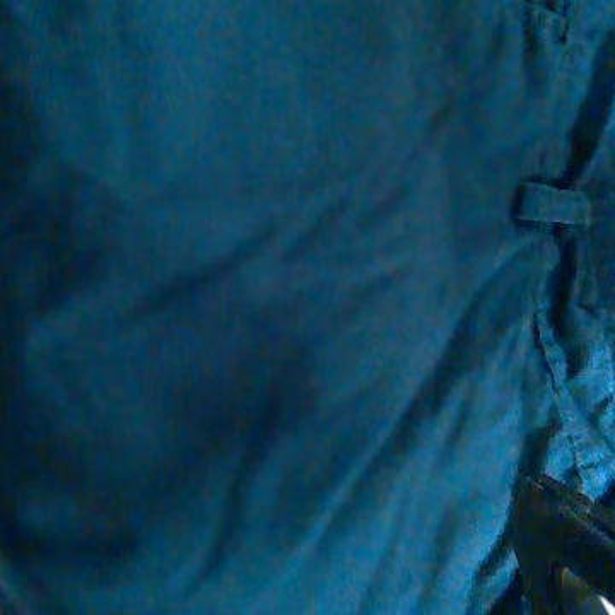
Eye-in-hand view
For the TCP to reach the navy cloth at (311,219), what translation is needed in the TCP frame?
(A) 2 centimetres to the right, then 3 centimetres up, then 8 centimetres forward (B) 2 centimetres to the right, then 3 centimetres down, then 8 centimetres forward
A

